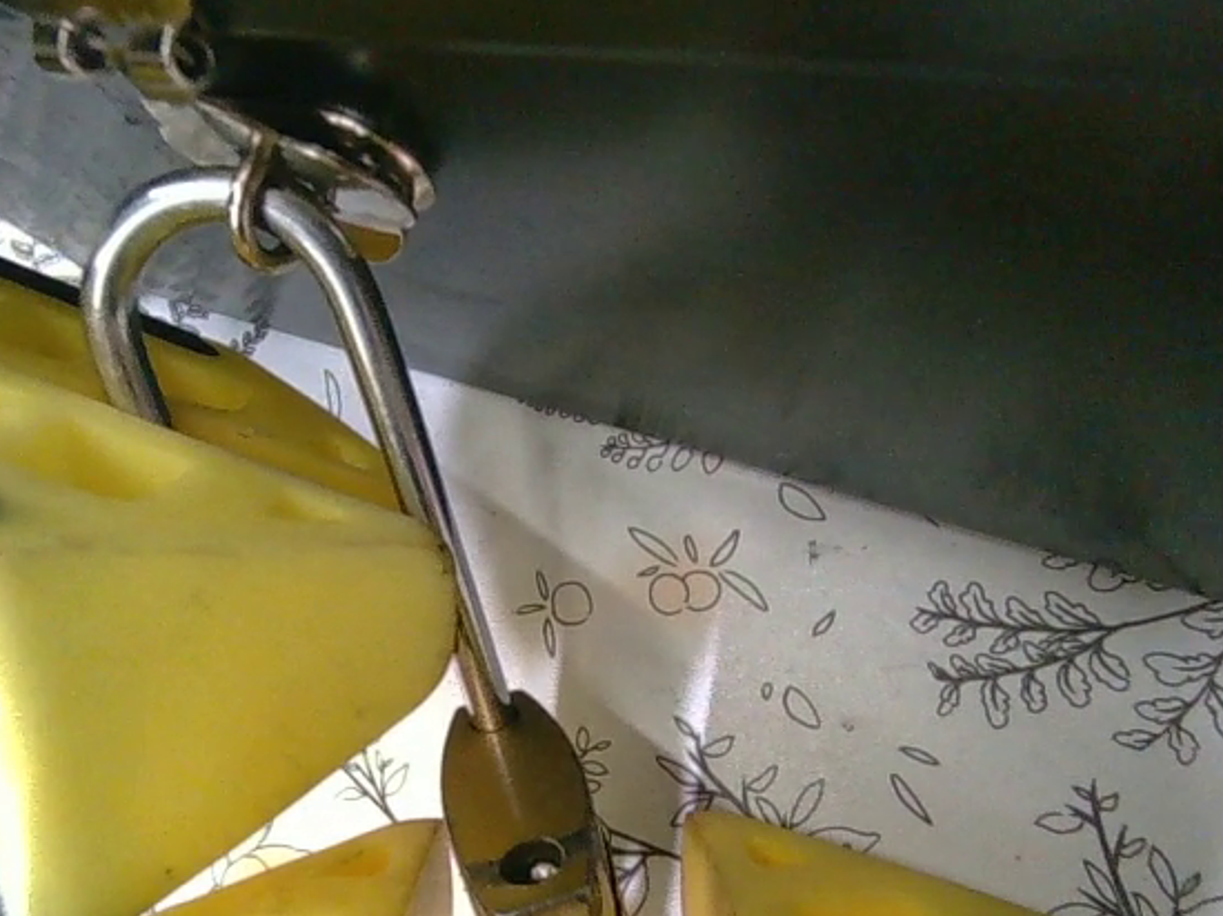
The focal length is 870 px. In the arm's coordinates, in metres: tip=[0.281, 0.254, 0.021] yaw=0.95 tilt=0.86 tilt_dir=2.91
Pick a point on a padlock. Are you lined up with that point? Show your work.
Padlock: pixel (539, 897)
Where the gripper would land if it went straight down: (566, 859)
Gap right in the image ≈ 0.005 m, ignoring height (the point only appears left of the landing spot because of the viewpoint)
Gap up in the image ≈ -0.002 m
Image right, in the arm's axes = (cos(yaw), sin(yaw)) = (cos(0.95), sin(0.95)) = (0.582, 0.813)
Image up, in the arm's axes = (-sin(yaw), cos(yaw)) = (-0.813, 0.582)
Move = gap right × image right + gap up × image up = 0.005 × (0.582, 0.813) + (-0.002) × (-0.813, 0.582) = (0.005, 0.003) m
New position = tip + move = (0.281, 0.254) + (0.005, 0.003) = (0.286, 0.257) m
Distance to move = √(0.005² + 0.003²) = 0.006 m
Lined up (within 0.02 m)? 0.006 < 0.02, so yes
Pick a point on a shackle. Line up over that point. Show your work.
Shackle: pixel (394, 441)
Where the gripper would land if it went straight down: (566, 859)
Gap right in the image ≈ 0.001 m
Gap up in the image ≈ 0.034 m
Image right, in the arm's axes = (cos(yaw), sin(yaw)) = (cos(0.95), sin(0.95)) = (0.582, 0.813)
Image up, in the arm's axes = (-sin(yaw), cos(yaw)) = (-0.813, 0.582)
Move = gap right × image right + gap up × image up = 0.001 × (0.582, 0.813) + 0.034 × (-0.813, 0.582) = (-0.027, 0.021) m
New position = tip + move = (0.281, 0.254) + (-0.027, 0.021) = (0.254, 0.275) m
Distance to move = √((-0.027)² + 0.021²) = 0.034 m
Already lined up (within 0.02 m)? 0.034 ≥ 0.02, so no
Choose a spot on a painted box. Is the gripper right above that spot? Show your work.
Painted box: pixel (839, 263)
Where the gripper would land if it went straight down: (566, 859)
Gap right in the image ≈ 0.038 m
Gap up in the image ≈ 0.037 m
Image right, in the arm's axes = (cos(yaw), sin(yaw)) = (cos(0.95), sin(0.95)) = (0.582, 0.813)
Image up, in the arm's axes = (-sin(yaw), cos(yaw)) = (-0.813, 0.582)
Move = gap right × image right + gap up × image up = 0.038 × (0.582, 0.813) + 0.037 × (-0.813, 0.582) = (-0.008, 0.052) m
New position = tip + move = (0.281, 0.254) + (-0.008, 0.052) = (0.273, 0.306) m
Distance to move = √((-0.008)² + 0.052²) = 0.053 m
Lined up (within 0.02 m)? 0.053 ≥ 0.02, so no
